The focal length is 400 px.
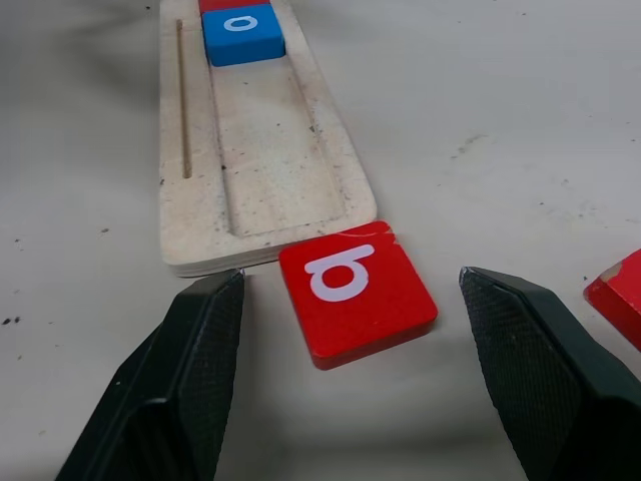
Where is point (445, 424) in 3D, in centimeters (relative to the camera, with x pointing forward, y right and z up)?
(8.2, 2.7, -3.8)

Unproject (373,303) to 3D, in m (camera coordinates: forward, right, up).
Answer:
(0.093, 0.014, -0.015)

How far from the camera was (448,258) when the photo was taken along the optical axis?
4.23 inches

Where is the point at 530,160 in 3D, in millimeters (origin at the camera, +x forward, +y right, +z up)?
(129, 71, 26)

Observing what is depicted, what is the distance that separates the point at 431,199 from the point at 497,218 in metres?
0.02

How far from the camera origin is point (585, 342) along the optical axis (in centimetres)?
6.7

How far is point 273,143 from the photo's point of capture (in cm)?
13.3

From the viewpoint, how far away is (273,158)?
12.9cm

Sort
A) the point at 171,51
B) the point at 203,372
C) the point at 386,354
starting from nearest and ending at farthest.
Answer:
the point at 203,372 < the point at 386,354 < the point at 171,51

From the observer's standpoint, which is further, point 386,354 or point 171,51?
point 171,51

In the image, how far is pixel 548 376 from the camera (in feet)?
0.22

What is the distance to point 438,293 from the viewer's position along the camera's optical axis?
10.1cm

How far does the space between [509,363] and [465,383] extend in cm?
1.2

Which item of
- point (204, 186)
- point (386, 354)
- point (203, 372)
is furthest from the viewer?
point (204, 186)

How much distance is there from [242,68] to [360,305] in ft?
0.38

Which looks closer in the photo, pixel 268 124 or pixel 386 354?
pixel 386 354

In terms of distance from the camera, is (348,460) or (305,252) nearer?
(348,460)

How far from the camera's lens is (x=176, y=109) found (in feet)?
0.46

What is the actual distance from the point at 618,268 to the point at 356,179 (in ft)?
0.23

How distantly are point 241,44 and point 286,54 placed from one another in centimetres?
1.9

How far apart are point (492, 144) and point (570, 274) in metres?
0.05

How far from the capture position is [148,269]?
0.11 metres

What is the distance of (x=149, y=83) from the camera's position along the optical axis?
158 mm
